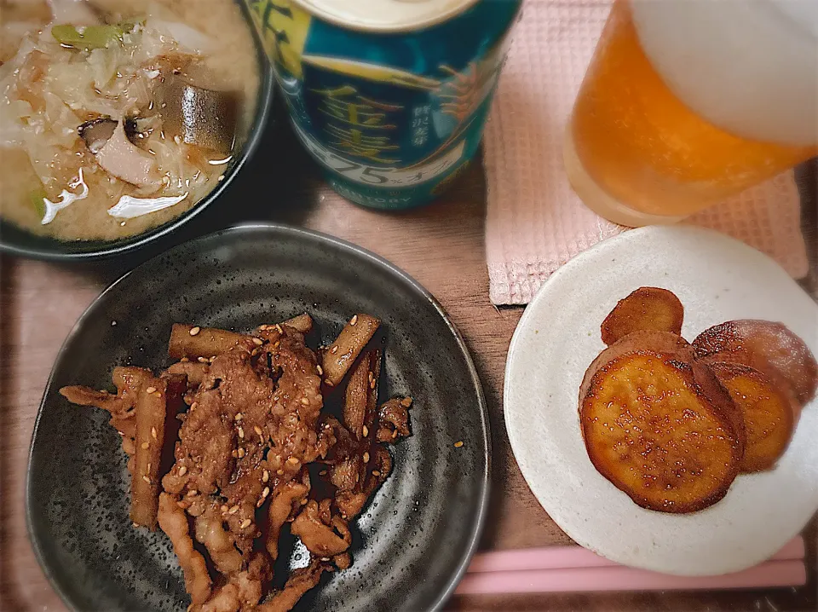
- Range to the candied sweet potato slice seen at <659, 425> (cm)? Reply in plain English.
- About 26.6 centimeters.
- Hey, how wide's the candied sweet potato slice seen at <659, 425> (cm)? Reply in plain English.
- The candied sweet potato slice seen at <659, 425>: about 4.7 centimeters.
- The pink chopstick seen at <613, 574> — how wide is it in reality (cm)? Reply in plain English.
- I'd say 1.0 centimeters.
